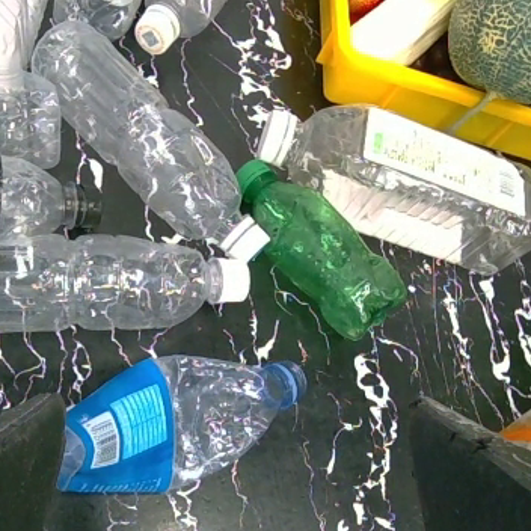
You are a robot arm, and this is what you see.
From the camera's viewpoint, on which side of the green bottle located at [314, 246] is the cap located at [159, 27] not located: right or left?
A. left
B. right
B
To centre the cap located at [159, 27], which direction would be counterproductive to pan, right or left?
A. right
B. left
A
